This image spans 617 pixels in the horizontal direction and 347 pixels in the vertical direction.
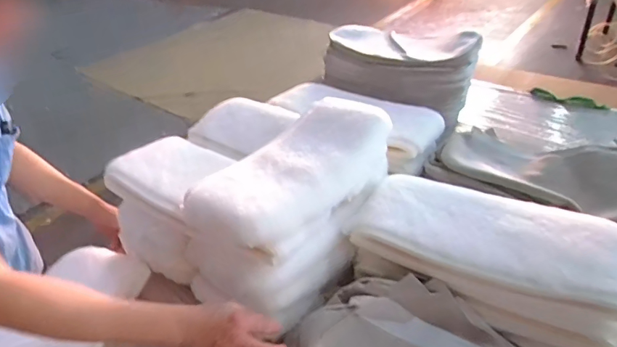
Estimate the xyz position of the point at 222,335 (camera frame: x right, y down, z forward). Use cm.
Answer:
(-12.9, 24.3, 65.8)

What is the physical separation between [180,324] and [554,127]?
125.9 centimetres

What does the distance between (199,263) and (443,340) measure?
470 millimetres

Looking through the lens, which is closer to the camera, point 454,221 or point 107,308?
point 107,308

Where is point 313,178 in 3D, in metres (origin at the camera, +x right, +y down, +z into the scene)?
(0.010, 0.009, 0.798)

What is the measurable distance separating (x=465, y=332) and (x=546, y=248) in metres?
0.197

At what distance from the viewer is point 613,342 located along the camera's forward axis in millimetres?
671

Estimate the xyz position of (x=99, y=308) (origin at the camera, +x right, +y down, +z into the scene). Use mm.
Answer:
(-296, 191, 621)

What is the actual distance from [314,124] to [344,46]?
0.487 m

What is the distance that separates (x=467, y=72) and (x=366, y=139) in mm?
549

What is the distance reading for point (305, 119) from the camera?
100.7cm

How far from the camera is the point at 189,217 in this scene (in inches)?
31.16

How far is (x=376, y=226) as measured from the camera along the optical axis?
2.722 feet

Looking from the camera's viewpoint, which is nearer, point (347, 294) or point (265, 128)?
point (347, 294)

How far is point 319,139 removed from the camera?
0.913 m

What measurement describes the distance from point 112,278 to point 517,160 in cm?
99.6

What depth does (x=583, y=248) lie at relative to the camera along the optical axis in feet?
2.343

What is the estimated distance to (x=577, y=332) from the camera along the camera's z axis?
69.3 centimetres

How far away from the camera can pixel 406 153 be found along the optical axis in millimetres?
1042

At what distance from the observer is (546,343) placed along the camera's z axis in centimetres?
73.2

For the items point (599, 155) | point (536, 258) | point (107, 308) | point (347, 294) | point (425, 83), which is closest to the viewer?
point (107, 308)

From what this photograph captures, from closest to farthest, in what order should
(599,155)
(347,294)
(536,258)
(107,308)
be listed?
(107,308) → (536,258) → (347,294) → (599,155)
